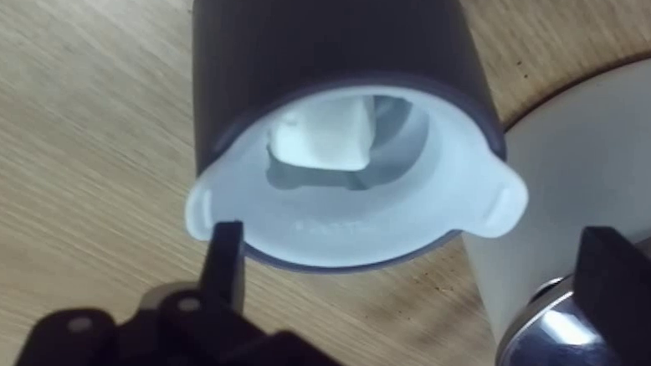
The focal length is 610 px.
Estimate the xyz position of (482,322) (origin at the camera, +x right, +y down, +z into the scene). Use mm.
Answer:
(107, 95, 426)

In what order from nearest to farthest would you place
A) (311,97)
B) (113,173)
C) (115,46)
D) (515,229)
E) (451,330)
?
(311,97)
(115,46)
(515,229)
(113,173)
(451,330)

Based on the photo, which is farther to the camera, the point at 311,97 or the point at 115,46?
the point at 115,46

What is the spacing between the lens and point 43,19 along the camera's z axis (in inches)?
8.41

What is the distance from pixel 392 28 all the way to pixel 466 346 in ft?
1.130

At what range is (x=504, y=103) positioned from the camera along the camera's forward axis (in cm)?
26.9

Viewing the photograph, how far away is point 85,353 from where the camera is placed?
0.098 m

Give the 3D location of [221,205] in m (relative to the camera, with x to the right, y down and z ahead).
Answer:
(-0.030, 0.006, 0.172)

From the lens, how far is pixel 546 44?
0.811ft

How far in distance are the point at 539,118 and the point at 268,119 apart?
0.156m

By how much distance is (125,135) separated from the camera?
10.26 inches

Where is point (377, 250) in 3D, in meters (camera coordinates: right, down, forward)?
(0.017, 0.022, 0.201)

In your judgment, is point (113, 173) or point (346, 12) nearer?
point (346, 12)

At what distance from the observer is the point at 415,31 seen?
16.1 cm

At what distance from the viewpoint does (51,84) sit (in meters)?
0.235

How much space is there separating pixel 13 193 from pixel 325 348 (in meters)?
0.239

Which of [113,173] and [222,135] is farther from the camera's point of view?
[113,173]

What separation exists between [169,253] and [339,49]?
211 millimetres

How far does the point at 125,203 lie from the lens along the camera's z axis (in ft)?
0.966

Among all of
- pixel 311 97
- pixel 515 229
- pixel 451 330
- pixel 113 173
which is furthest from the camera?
pixel 451 330

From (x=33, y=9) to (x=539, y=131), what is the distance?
0.203 meters

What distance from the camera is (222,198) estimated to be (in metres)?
0.171

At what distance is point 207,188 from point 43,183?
155 millimetres
